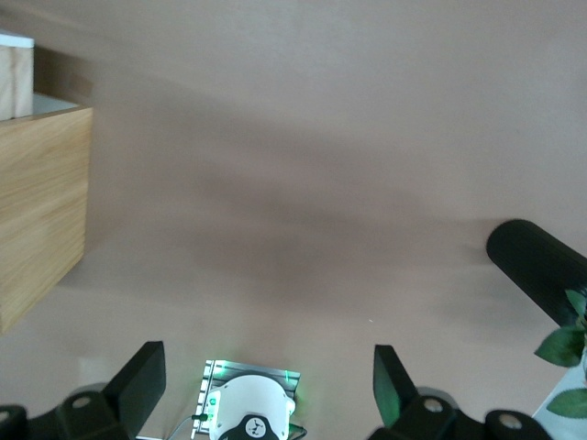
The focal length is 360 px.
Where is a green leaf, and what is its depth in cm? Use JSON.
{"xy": [561, 348], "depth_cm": 41.2}
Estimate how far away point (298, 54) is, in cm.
49.2
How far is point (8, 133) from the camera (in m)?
0.353
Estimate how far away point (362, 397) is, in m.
0.779
